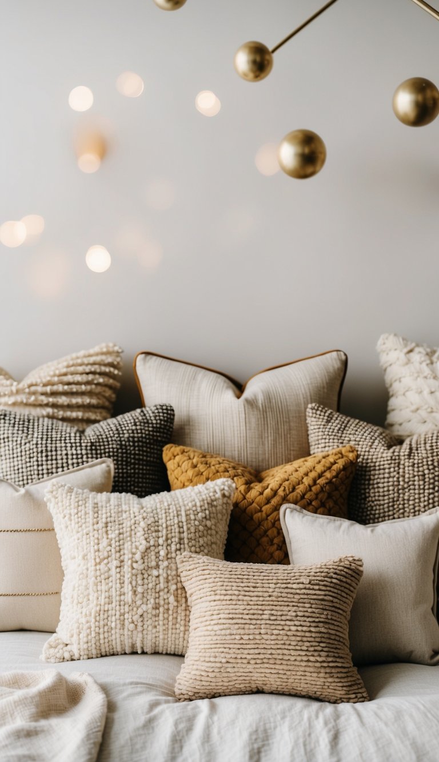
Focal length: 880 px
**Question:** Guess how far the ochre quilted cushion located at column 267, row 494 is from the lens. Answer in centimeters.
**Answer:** 207.0

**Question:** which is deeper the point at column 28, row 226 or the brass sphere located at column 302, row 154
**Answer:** point at column 28, row 226

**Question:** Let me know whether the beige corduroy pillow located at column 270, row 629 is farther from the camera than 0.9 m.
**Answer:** yep

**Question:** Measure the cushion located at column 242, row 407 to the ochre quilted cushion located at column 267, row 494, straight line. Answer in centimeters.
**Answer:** 31.1

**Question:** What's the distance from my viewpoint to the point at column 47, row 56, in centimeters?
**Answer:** 250.7

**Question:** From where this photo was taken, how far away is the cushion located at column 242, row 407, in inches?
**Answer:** 90.7

